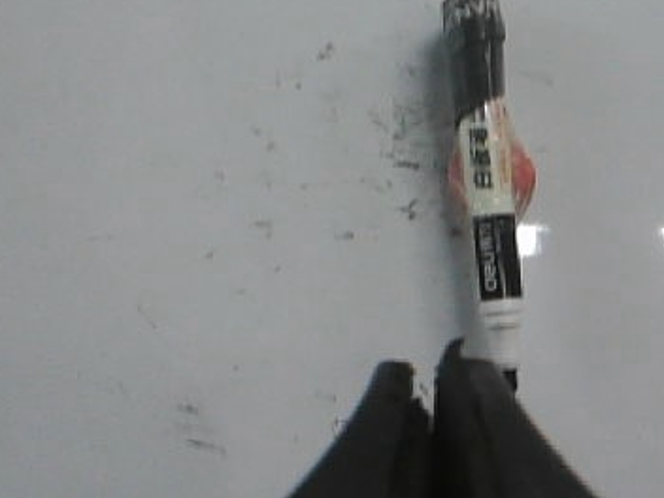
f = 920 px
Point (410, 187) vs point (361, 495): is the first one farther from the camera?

yes

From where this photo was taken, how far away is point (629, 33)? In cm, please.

I'd estimate 31.8 cm.

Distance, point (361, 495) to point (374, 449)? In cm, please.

Around 1.2 cm.

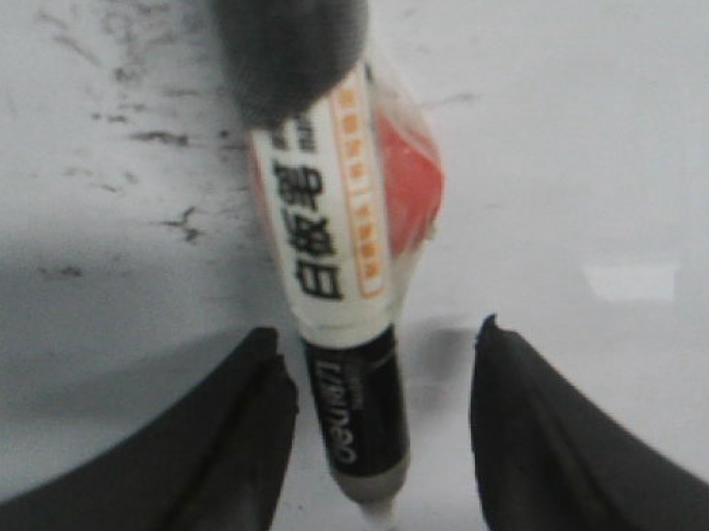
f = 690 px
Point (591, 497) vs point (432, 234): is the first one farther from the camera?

no

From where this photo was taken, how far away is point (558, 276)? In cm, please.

I'd estimate 12.7 cm.

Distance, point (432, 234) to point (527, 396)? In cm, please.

Around 3.7 cm.

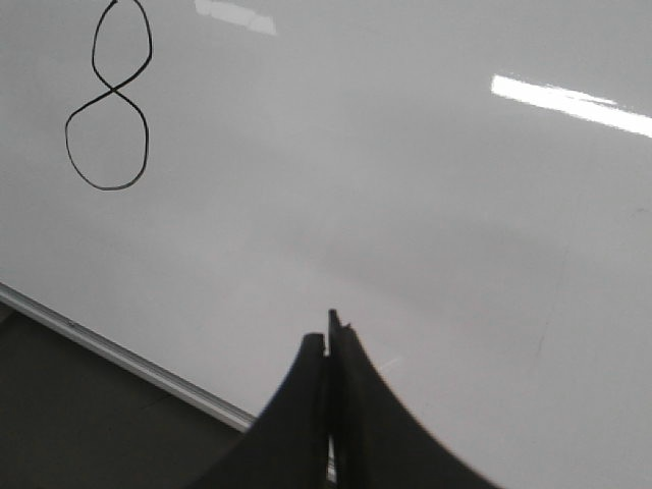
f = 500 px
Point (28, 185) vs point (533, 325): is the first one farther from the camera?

yes

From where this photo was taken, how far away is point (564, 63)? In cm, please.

I'd estimate 27.4 cm.

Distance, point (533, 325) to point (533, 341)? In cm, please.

Around 1.1 cm.

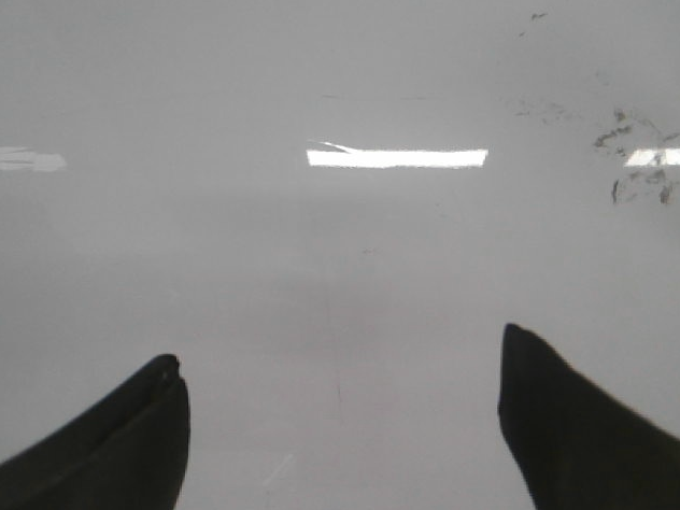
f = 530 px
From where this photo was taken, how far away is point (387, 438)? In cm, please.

I'd estimate 36.6 cm.

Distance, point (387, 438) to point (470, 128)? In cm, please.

Around 21.3 cm.

